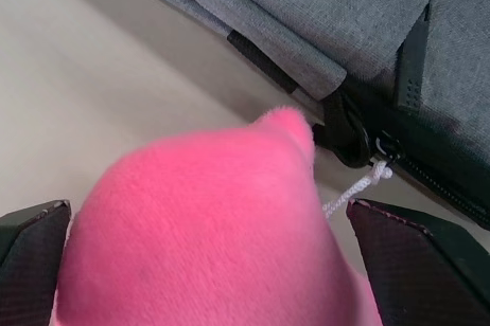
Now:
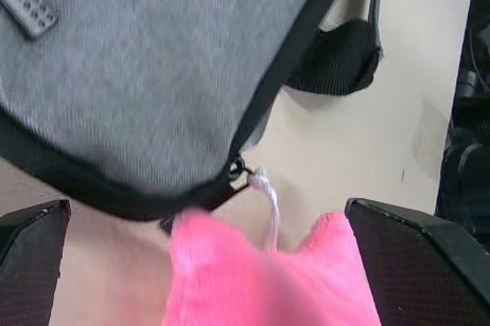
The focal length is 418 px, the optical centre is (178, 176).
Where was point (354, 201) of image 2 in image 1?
on the gripper
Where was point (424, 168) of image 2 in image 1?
out of view
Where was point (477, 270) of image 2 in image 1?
on the gripper
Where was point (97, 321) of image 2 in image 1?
hidden
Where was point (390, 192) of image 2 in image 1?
out of view
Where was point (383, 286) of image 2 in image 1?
on the gripper
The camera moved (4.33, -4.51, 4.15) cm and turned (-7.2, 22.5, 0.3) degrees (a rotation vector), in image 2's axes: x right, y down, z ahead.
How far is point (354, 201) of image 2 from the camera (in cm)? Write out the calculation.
Match in image 1: it moves with the camera, so can't triangulate
Depth by eye ≈ 10.1 cm
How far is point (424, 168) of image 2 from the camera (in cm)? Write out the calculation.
Match in image 1: out of view, so can't triangulate
Depth by eye ≈ 22.4 cm
